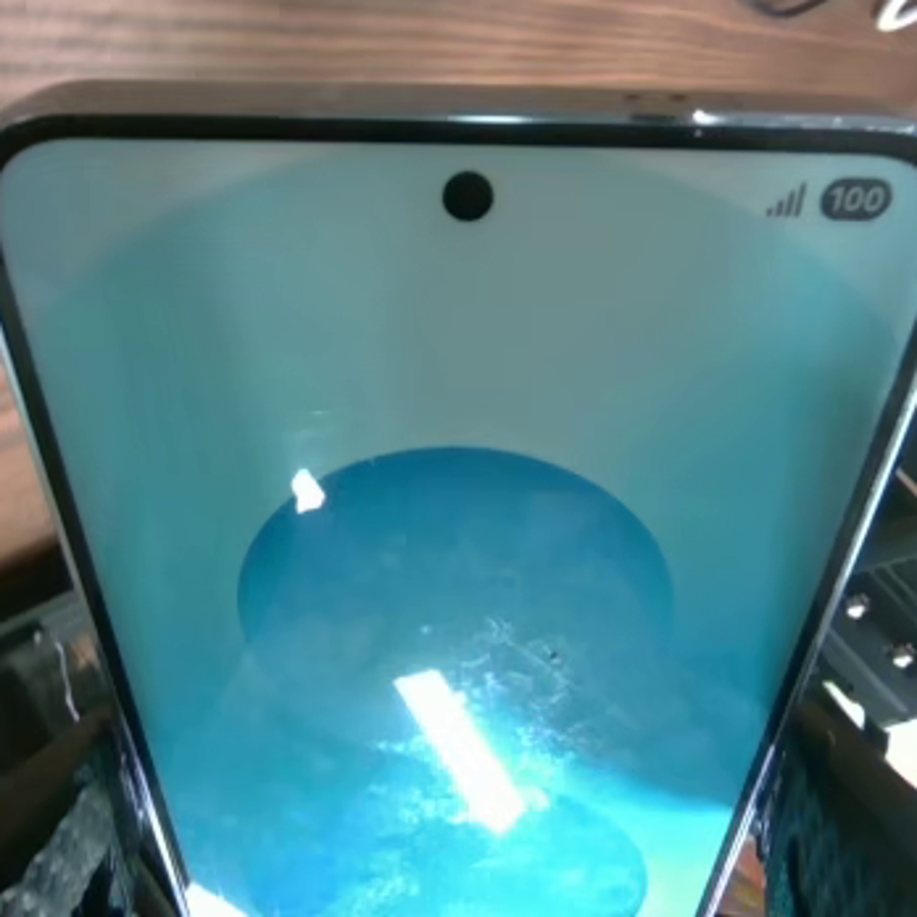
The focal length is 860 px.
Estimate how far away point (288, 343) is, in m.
0.064
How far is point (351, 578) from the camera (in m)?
0.075
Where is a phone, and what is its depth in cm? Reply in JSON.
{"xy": [467, 351], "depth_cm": 6.4}
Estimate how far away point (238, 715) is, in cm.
8.4
